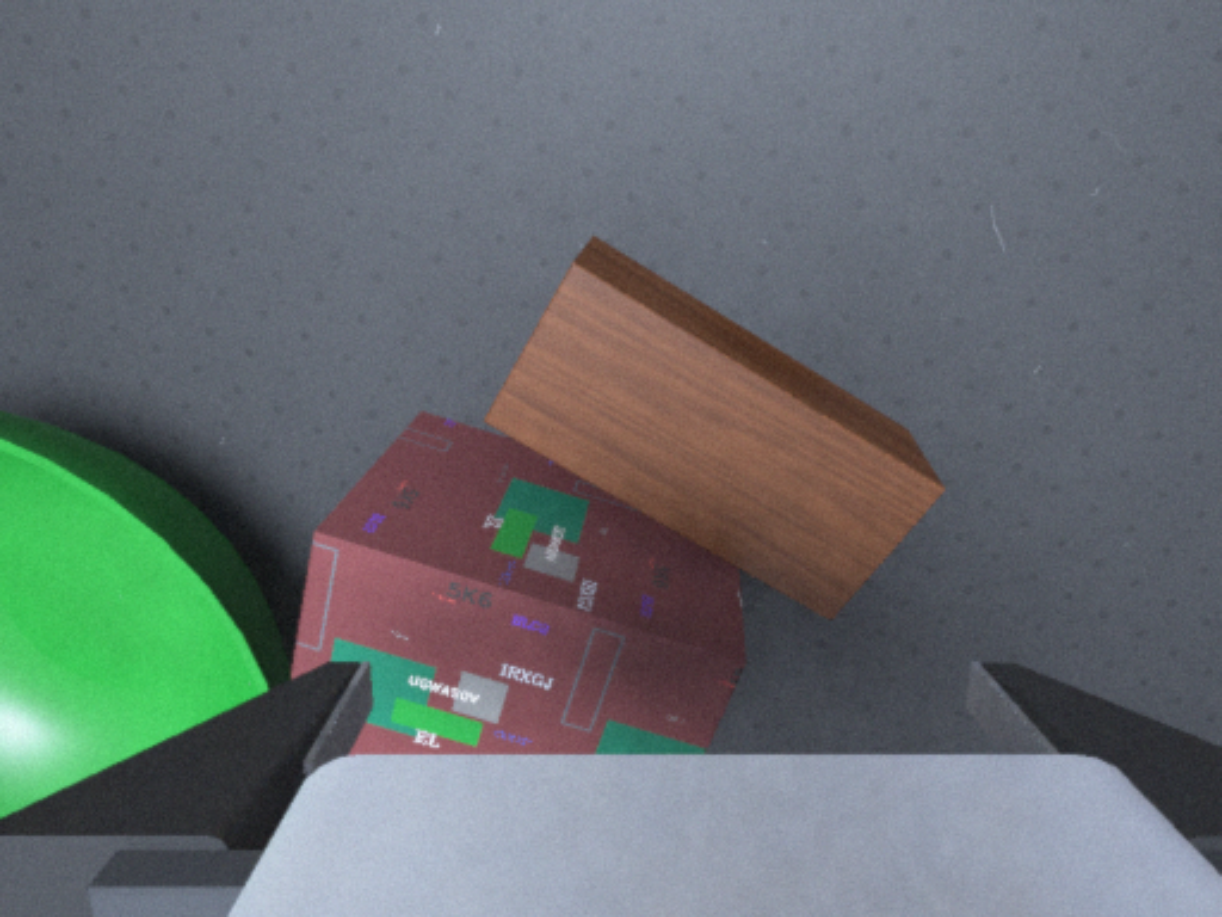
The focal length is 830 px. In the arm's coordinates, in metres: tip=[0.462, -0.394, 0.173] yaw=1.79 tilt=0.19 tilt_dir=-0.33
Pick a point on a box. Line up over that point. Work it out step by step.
Box: pixel (516, 607)
Going straight down, the gripper lands at: (680, 481)
Offset right in the image ≈ -0.034 m
Offset up in the image ≈ -0.015 m
Image right, in the arm's axes = (cos(yaw), sin(yaw)) = (cos(1.79), sin(1.79)) = (-0.217, 0.976)
Image up, in the arm's axes = (-sin(yaw), cos(yaw)) = (-0.976, -0.217)
Move = offset right · image right + offset up · image up = -0.034 · (-0.217, 0.976) + (-0.015) · (-0.976, -0.217) = (0.022, -0.030) m
New position = tip + move = (0.462, -0.394) + (0.022, -0.030) = (0.484, -0.424) m
Length of the move = √(0.022² + (-0.030)²) = 0.037 m
Lined up before the move (within 0.02 m)? 0.037 ≥ 0.02, so no
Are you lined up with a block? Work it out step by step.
Block: pixel (714, 433)
Going straight down, the gripper lands at: (680, 481)
Offset right in the image ≈ 0.008 m
Offset up in the image ≈ 0.014 m
Image right, in the arm's axes = (cos(yaw), sin(yaw)) = (cos(1.79), sin(1.79)) = (-0.217, 0.976)
Image up, in the arm's axes = (-sin(yaw), cos(yaw)) = (-0.976, -0.217)
Move = offset right · image right + offset up · image up = 0.008 · (-0.217, 0.976) + 0.014 · (-0.976, -0.217) = (-0.015, 0.005) m
New position = tip + move = (0.462, -0.394) + (-0.015, 0.005) = (0.447, -0.389) m
Length of the move = √((-0.015)² + 0.005²) = 0.016 m
Lined up (within 0.02 m)? 0.016 < 0.02, so yes
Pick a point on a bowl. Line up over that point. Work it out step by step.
Bowl: pixel (110, 612)
Going straight down, the gripper lands at: (680, 481)
Offset right in the image ≈ -0.194 m
Offset up in the image ≈ -0.076 m
Image right, in the arm's axes = (cos(yaw), sin(yaw)) = (cos(1.79), sin(1.79)) = (-0.217, 0.976)
Image up, in the arm's axes = (-sin(yaw), cos(yaw)) = (-0.976, -0.217)
Move = offset right · image right + offset up · image up = -0.194 · (-0.217, 0.976) + (-0.076) · (-0.976, -0.217) = (0.116, -0.173) m
New position = tip + move = (0.462, -0.394) + (0.116, -0.173) = (0.578, -0.567) m
Length of the move = √(0.116² + (-0.173)²) = 0.208 m
Lined up before the move (within 0.02 m)? 0.208 ≥ 0.02, so no
